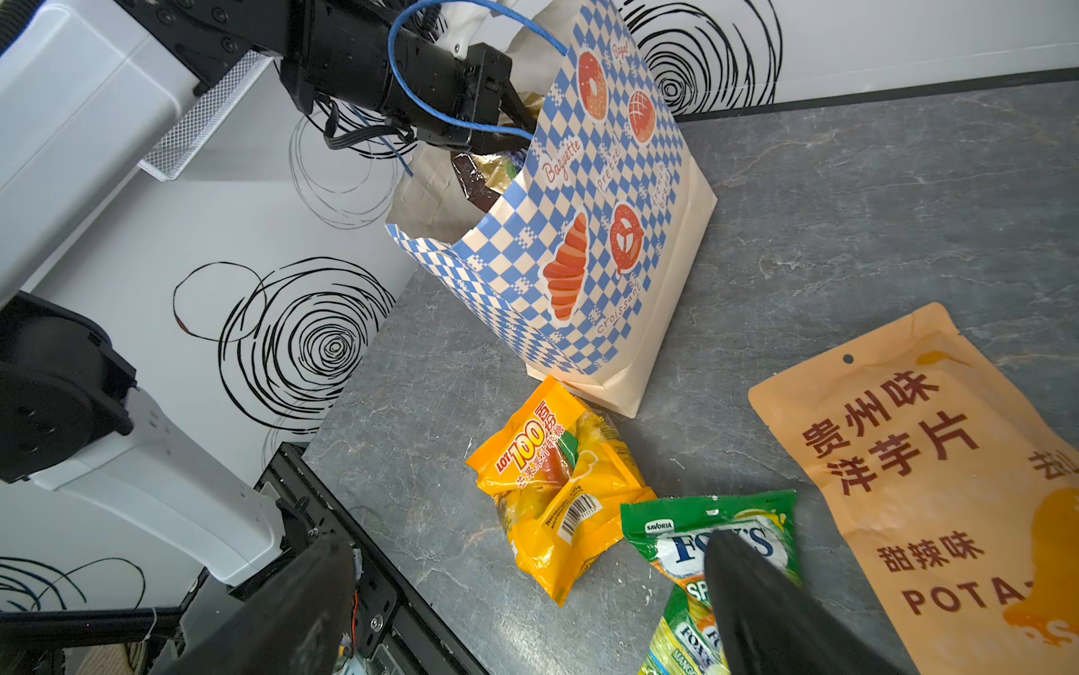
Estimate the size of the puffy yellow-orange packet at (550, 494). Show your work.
True size ≈ 13.7 cm
Edges: (509, 538), (614, 428)
Apparent size = sqrt((614 - 509)^2 + (538 - 428)^2) = 152 px
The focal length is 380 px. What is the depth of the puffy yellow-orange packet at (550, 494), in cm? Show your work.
Depth = focal length * true size / apparent size = 380 * 13.7 / 152 = 34.2 cm
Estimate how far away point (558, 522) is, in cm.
32.5
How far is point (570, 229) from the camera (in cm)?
26.5
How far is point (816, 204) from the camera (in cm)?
41.7
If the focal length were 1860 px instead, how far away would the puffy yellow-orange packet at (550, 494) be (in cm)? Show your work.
Depth = focal length * true size / apparent size = 1860 * 13.7 / 152 = 167.6 cm
